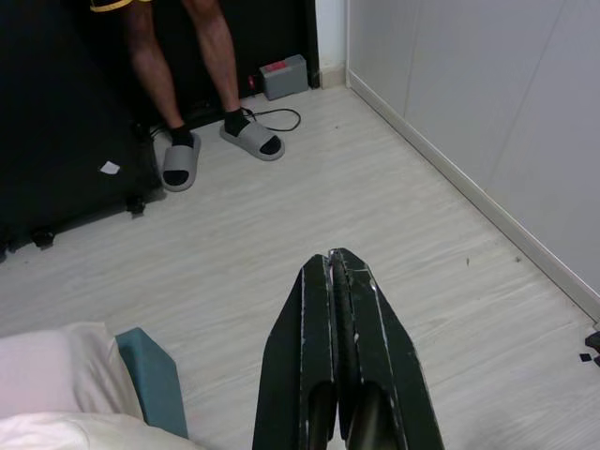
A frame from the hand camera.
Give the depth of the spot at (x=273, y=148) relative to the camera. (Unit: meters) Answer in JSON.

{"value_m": 1.221}

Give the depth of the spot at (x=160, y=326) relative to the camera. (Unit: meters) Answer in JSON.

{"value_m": 0.895}

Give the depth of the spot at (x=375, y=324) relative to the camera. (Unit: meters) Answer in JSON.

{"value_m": 0.075}

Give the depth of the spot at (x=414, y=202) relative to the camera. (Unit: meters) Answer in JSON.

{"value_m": 1.057}

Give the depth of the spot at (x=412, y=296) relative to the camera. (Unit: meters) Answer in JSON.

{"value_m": 0.881}

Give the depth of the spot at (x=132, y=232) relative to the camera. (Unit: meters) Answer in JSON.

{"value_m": 1.083}

